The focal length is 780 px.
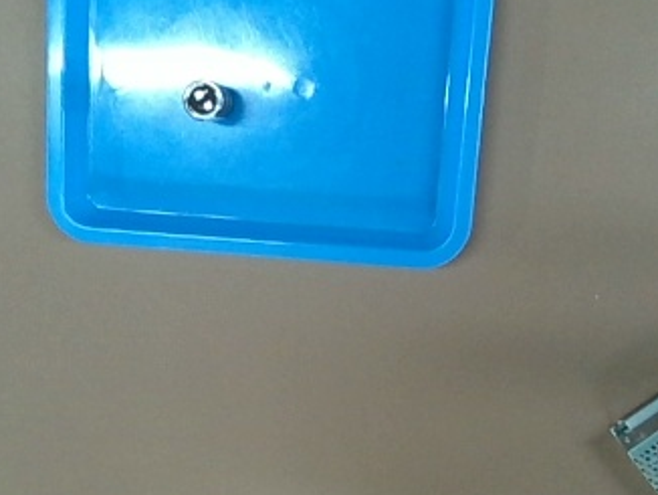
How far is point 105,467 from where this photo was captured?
679mm

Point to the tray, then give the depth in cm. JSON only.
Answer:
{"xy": [350, 156], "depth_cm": 62.7}

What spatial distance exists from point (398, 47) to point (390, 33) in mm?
12

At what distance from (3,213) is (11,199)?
14 millimetres

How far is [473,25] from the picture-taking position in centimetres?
58.7

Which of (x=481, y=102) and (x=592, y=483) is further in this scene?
(x=592, y=483)

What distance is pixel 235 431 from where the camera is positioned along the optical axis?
26.28 inches

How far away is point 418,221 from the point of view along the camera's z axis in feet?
2.07

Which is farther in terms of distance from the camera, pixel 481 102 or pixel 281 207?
pixel 281 207

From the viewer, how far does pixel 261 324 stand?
2.141 ft

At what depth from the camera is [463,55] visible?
59.7cm

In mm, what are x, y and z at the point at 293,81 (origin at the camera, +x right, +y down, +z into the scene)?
(-28, -130, 621)

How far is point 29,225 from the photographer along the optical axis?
25.64 inches

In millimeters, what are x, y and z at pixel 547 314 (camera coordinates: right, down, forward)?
(179, 55, 637)

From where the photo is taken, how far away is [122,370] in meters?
0.67

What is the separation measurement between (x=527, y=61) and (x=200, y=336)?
34.5cm

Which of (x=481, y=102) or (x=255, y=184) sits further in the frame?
(x=255, y=184)

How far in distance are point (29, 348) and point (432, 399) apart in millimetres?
346
